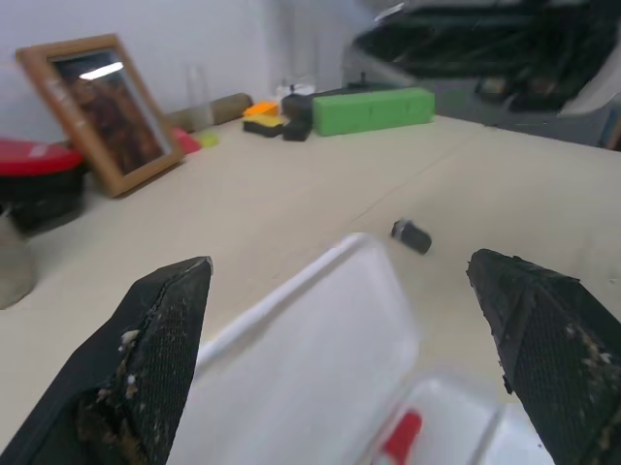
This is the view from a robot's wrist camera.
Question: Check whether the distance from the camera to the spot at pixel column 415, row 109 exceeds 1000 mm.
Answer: no

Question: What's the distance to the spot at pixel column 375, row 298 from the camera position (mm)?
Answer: 221 mm

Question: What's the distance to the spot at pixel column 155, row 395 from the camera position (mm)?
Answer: 66 mm

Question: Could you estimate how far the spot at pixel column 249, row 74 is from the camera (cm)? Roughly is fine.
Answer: 82 cm

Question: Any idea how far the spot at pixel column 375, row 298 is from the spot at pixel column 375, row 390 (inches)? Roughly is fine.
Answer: 2 in

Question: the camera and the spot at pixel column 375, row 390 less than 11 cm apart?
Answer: no

